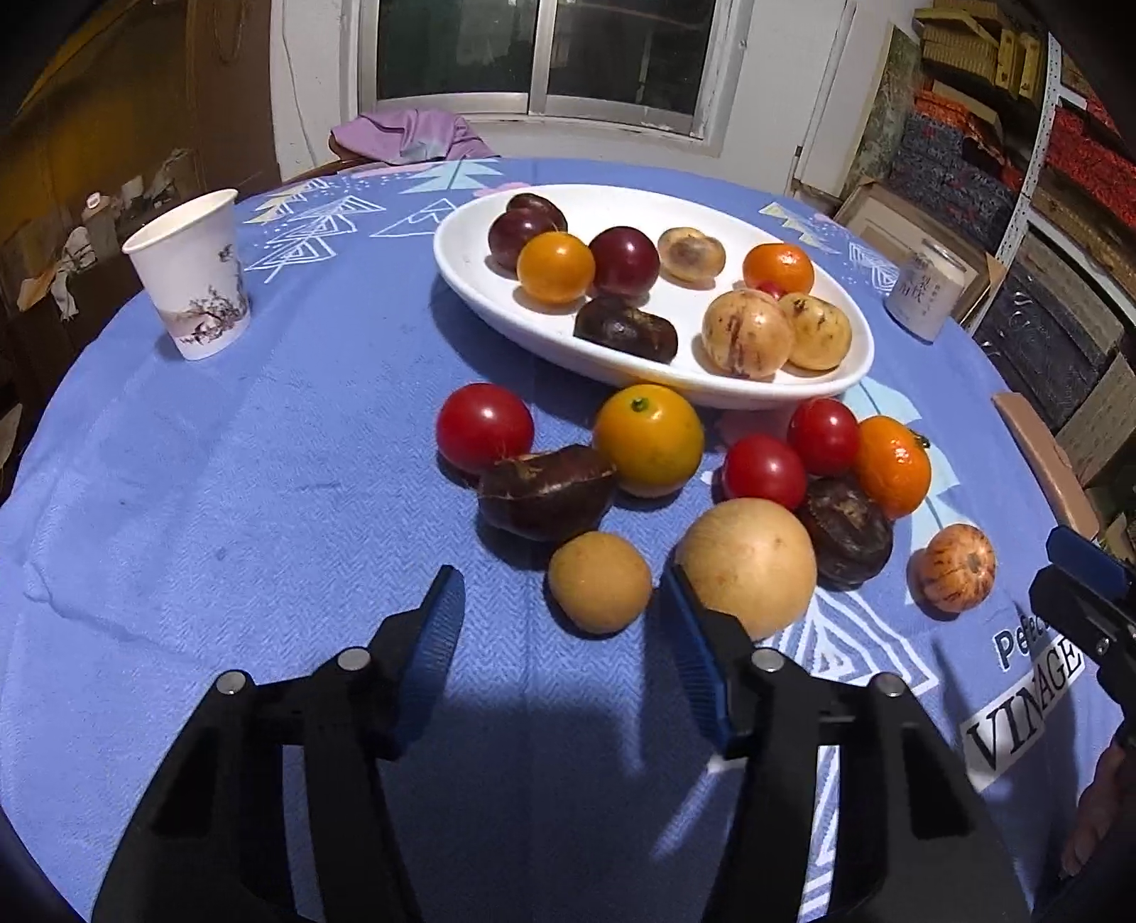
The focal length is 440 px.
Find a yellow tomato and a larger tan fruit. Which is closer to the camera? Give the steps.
Yellow tomato: at (648, 431), depth ~ 13.0 cm
Larger tan fruit: at (747, 559), depth ~ 10.8 cm
Comparison: 10.8 < 13.0
Answer: larger tan fruit
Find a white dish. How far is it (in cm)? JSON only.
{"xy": [538, 328], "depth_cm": 14.6}
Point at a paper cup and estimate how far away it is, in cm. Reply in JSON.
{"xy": [211, 319], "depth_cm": 17.1}
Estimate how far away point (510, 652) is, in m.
0.115
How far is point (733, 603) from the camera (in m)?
0.108
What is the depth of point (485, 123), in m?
0.973
